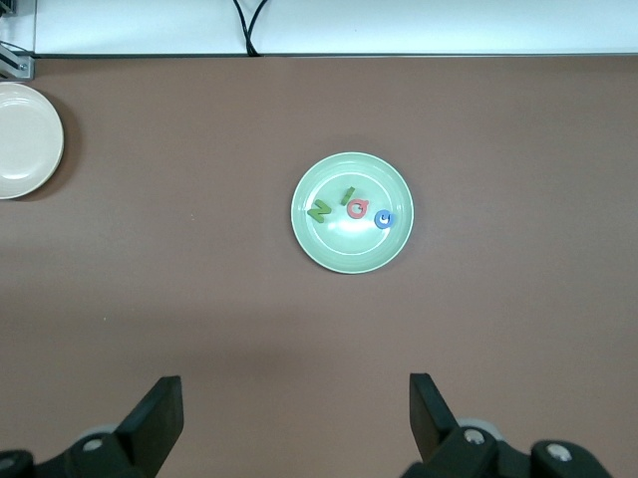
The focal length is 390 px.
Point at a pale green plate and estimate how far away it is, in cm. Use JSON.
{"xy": [349, 244], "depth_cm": 64.0}
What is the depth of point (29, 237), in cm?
65.9
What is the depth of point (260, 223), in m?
0.652
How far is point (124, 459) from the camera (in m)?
0.096
